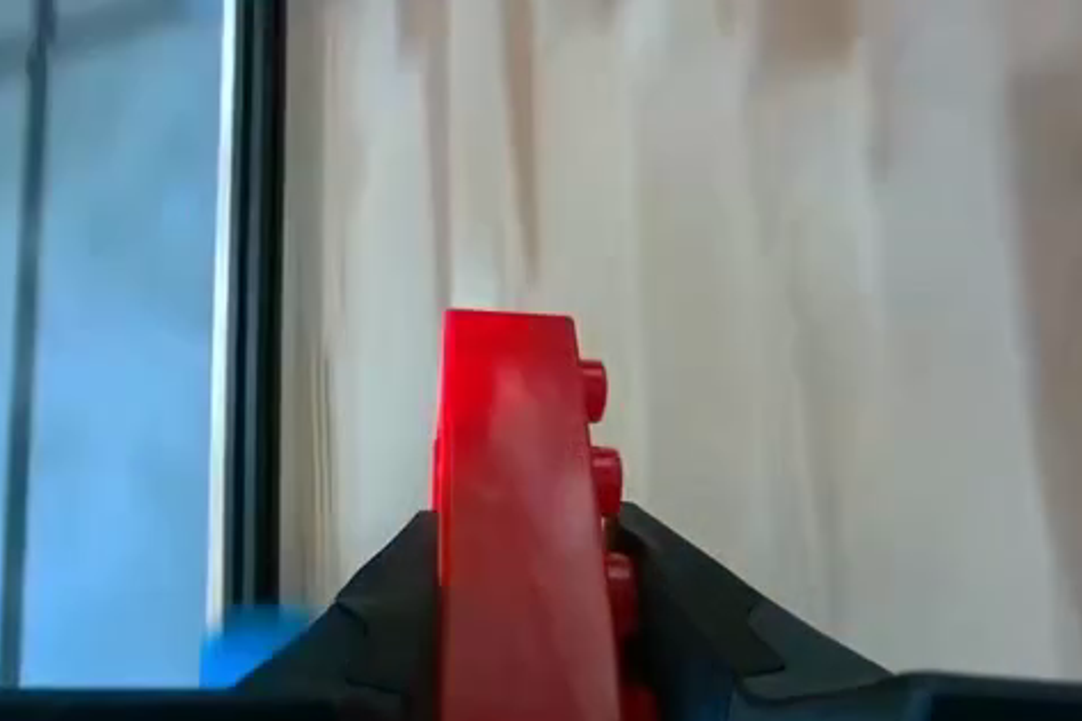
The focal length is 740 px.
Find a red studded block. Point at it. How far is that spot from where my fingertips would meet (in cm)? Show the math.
Where the fingertips would meet: pixel (529, 548), depth: about 11.0 cm
Red studded block: pixel (522, 550), depth: about 9.0 cm
Forward = object depth - fingertip depth = 9.0 - 11.0 = -2.0 cm
Right of the fingertips: about -0.3 cm
Down from the fingertips: about -0.3 cm
Total distance = sqrt(forward^2 + right^2 + down^2) = sqrt((-2.0)^2 + (-0.3)^2 + (-0.3)^2) = 2.0 cm
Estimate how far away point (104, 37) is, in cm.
177.6
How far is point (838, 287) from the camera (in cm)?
29.0
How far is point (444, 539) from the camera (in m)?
0.09
